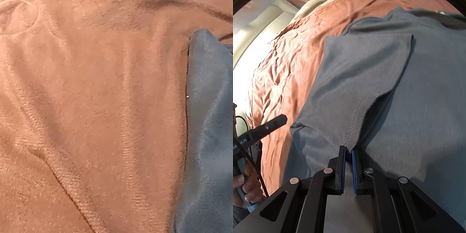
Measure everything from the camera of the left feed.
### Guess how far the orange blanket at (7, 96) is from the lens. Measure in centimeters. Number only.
19.4

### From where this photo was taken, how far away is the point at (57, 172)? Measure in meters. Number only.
0.160

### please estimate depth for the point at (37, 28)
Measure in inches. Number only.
9.6

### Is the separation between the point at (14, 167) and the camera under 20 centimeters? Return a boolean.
true

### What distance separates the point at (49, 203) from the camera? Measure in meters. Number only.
0.150

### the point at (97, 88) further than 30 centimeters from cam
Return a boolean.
false

